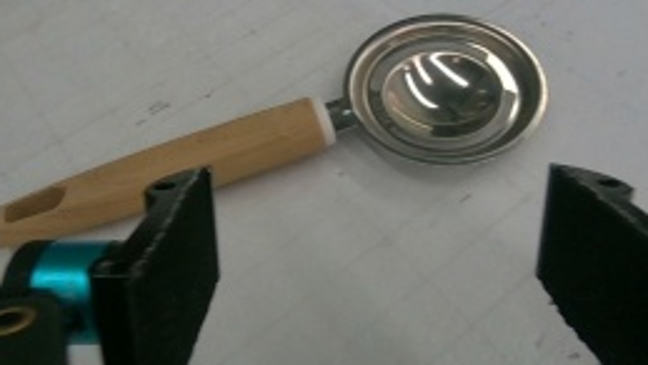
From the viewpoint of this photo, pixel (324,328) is 6.4 in away.
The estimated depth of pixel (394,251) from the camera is 6.9 in.
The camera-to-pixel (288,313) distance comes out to 6.6 in.
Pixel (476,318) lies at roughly 6.3 in from the camera.
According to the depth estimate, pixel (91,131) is 8.6 in from the camera.
